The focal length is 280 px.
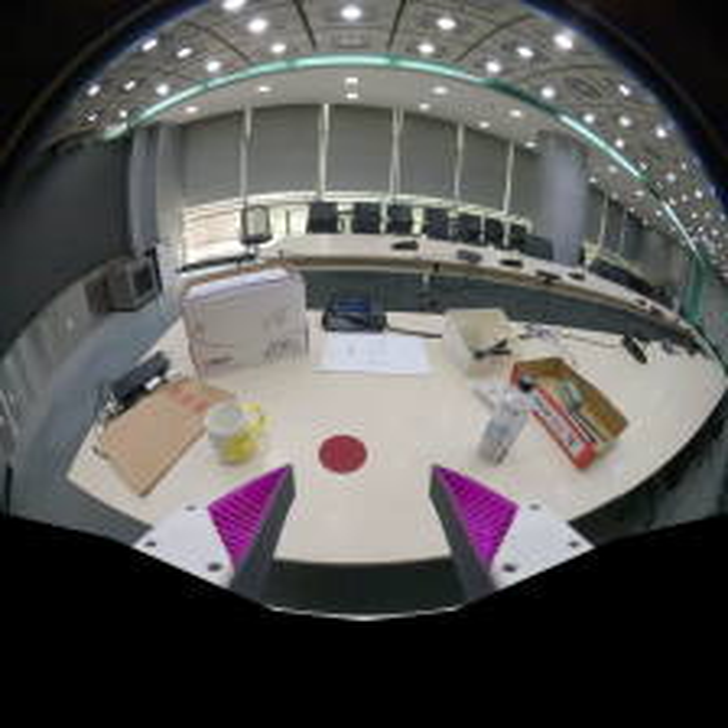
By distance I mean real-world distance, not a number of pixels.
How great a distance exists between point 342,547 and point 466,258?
2.118 meters

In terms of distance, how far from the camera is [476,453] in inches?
20.52

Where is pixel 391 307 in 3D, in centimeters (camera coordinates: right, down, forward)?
(29.8, -63.8, 323.2)

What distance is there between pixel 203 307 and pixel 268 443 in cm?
33.9

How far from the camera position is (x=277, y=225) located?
14.967 ft

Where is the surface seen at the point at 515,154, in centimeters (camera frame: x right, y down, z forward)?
(330.4, -460.3, 425.7)

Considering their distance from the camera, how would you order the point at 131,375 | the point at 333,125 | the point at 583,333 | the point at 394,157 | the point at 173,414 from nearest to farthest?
1. the point at 173,414
2. the point at 131,375
3. the point at 583,333
4. the point at 333,125
5. the point at 394,157

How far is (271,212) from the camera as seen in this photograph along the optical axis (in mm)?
4405

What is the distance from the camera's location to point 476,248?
2581mm

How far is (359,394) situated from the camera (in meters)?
0.659

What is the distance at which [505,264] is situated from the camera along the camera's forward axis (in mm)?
2052

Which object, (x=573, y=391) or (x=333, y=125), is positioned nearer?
(x=573, y=391)

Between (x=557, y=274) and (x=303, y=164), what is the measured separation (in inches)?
172.13

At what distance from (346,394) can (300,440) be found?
0.168m

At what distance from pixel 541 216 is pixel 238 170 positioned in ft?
17.227

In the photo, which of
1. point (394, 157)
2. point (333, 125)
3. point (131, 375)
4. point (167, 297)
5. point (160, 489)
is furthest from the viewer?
point (394, 157)

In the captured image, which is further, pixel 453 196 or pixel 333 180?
pixel 453 196

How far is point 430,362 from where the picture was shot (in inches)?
31.05

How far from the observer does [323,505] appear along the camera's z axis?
1.378 ft

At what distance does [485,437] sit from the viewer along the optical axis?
19.29 inches

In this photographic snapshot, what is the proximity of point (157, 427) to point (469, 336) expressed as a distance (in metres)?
0.864

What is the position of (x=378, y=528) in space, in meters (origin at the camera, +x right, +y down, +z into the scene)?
(0.020, 0.259, 0.389)
